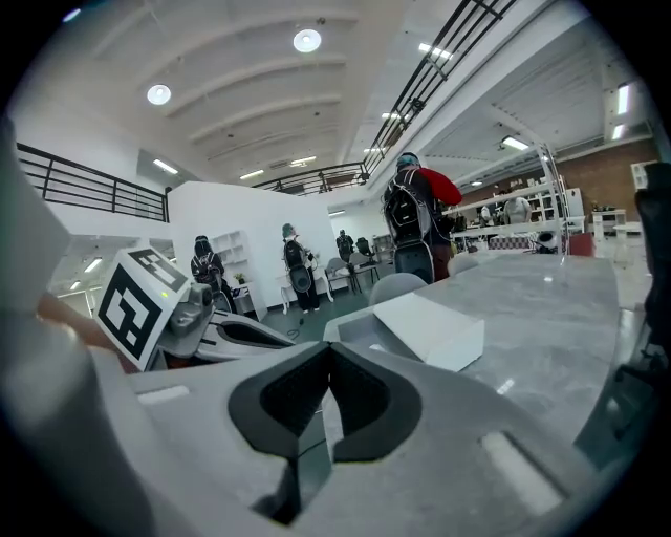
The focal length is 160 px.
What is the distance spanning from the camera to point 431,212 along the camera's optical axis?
971 mm

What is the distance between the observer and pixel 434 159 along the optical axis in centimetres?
310.0

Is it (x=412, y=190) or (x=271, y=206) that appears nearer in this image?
(x=412, y=190)

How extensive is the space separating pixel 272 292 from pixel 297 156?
5.14m

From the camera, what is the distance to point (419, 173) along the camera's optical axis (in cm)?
97.9

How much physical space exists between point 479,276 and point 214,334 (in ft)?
2.90

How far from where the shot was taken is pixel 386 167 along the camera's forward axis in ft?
11.43

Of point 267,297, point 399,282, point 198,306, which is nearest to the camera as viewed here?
point 198,306

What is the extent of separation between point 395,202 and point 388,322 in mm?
1031

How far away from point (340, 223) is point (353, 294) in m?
2.81

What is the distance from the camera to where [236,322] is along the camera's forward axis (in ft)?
0.54

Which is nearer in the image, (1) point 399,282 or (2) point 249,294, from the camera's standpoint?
(1) point 399,282

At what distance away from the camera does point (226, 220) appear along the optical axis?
294.8 centimetres

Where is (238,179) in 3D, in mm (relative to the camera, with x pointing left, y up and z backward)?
(3762, 3381, -5336)

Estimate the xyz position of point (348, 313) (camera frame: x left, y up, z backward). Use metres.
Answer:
(-0.238, -0.738, -2.340)

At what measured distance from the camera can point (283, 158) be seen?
5.27 m

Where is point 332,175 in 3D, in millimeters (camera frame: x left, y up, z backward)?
(1, 2946, -4844)

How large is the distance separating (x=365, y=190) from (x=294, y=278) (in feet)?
12.94

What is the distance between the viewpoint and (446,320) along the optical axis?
26.8 centimetres

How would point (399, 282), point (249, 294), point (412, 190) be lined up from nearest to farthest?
point (399, 282)
point (412, 190)
point (249, 294)

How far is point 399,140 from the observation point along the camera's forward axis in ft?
8.42

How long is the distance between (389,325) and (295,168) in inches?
259.91

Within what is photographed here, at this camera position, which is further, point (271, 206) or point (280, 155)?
point (280, 155)
